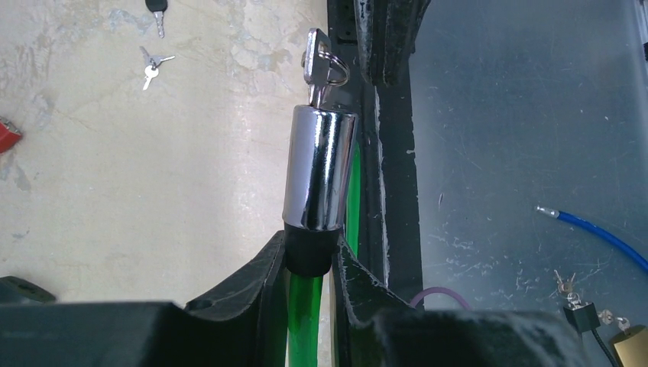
**Question:** If the key at pixel x=151, y=72 is towed to the right on screen, is it being pulled toward the cylinder at pixel x=322, y=133?
**Answer:** yes

**Question:** Going by the picture, should the key at pixel x=151, y=72 be shifted left or right to make it more off-centre?
**Answer:** left

**Question:** A laser rangefinder at the camera fires one pulse that strikes both the key at pixel x=151, y=72 and the cylinder at pixel x=322, y=133. Does the reflection off the key at pixel x=151, y=72 come back earlier?
**Answer:** no

**Question:** With +z pointing forward from the camera, does the cylinder at pixel x=322, y=133 have the lesser z coordinate compared with the key at pixel x=151, y=72?
**Answer:** yes

